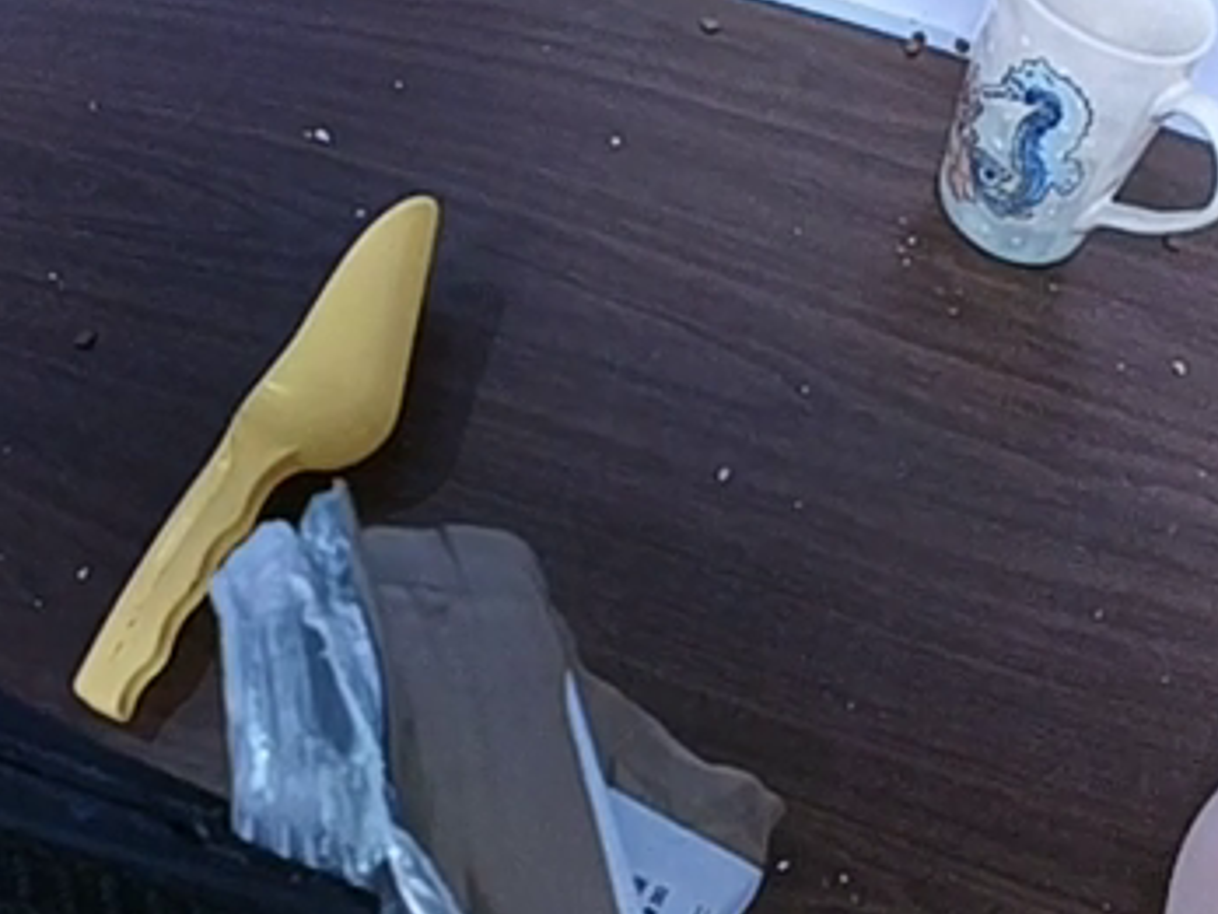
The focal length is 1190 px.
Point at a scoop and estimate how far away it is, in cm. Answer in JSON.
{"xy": [320, 411], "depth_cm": 42.0}
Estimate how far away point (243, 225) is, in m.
0.519
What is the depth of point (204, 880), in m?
0.089
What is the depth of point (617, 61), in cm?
56.4
